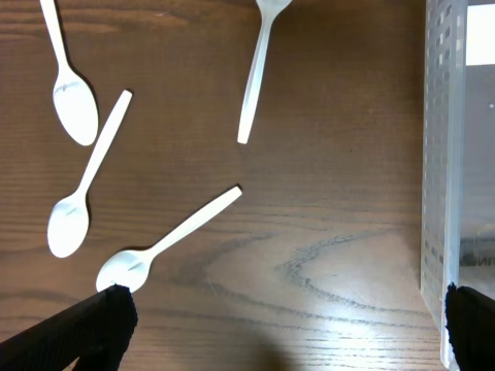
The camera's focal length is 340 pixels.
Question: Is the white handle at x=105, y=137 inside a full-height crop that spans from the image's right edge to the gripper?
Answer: no

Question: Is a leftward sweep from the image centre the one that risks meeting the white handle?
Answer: yes

